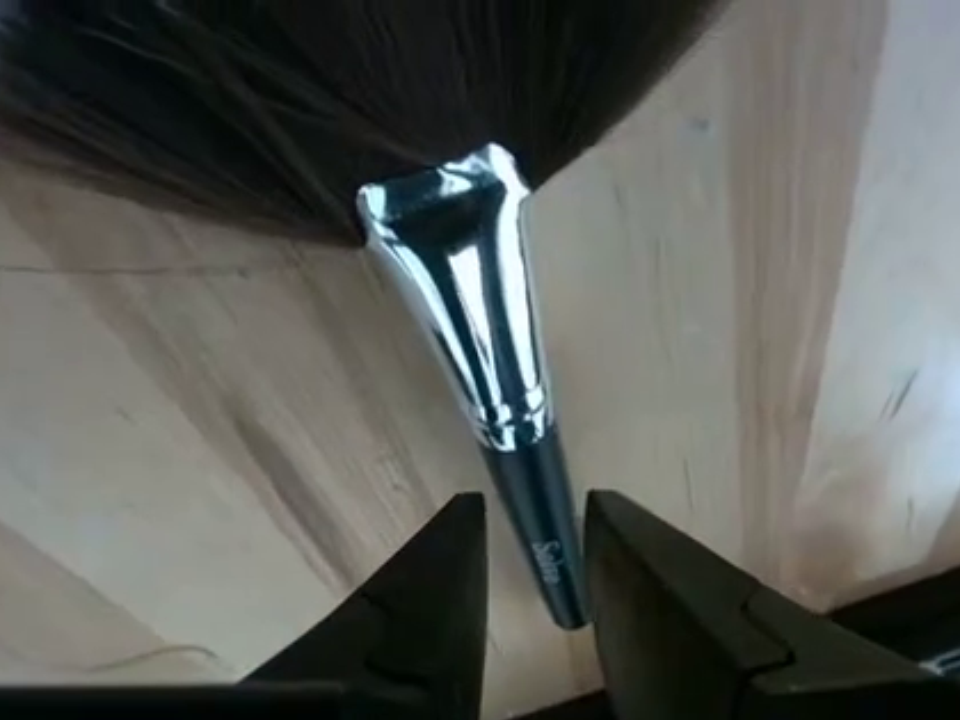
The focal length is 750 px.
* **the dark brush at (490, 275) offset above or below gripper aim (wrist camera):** Up by 4.0 cm.
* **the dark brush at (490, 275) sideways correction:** Left by 1.0 cm.
